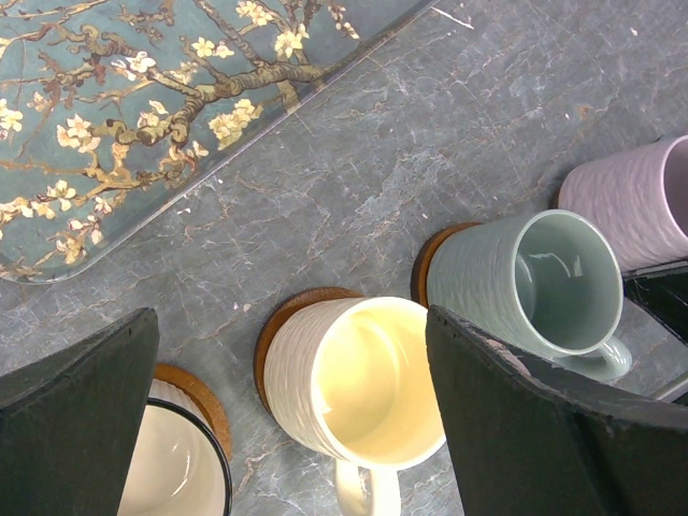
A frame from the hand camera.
Q1. Could you estimate how far the cup at pixel column 657, row 194 is from the fingertips of the gripper in cm? Leave out the unit.
A1. 31.4

